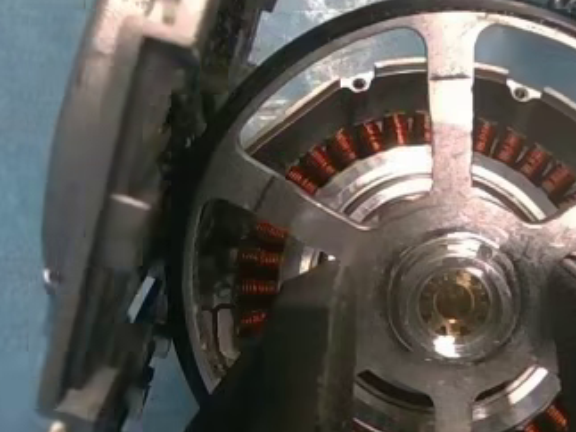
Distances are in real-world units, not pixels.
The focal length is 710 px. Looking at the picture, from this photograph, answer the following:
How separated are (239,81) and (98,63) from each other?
0.043m

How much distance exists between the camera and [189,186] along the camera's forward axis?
0.103 metres

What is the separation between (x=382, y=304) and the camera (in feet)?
0.332

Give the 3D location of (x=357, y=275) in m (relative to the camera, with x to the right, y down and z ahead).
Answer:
(0.010, 0.009, 0.101)

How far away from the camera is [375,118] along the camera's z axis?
0.371ft

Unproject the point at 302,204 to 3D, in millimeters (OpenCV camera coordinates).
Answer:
(2, -2, 103)

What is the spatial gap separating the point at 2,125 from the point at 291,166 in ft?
0.313

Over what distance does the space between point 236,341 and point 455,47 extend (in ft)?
0.193

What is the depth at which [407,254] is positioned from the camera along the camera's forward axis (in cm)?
10.0

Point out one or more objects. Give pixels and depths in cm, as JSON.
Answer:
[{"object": "spoked rotor", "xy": [450, 300], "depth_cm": 10.0}]

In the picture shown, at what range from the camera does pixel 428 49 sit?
9.7 cm

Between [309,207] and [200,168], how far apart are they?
17 millimetres

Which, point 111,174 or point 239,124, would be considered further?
point 239,124

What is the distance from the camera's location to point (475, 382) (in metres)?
0.102

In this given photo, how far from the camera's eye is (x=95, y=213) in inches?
2.86

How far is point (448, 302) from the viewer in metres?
0.100

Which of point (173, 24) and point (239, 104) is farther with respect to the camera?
point (239, 104)

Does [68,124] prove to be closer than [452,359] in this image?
Yes
